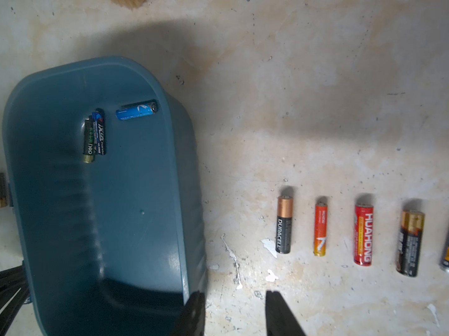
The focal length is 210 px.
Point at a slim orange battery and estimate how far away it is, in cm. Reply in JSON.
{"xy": [321, 207], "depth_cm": 18.2}
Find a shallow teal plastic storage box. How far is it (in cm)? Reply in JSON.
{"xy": [109, 217], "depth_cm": 24.3}
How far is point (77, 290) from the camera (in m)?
0.230
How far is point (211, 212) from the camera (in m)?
0.216
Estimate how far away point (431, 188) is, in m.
0.169
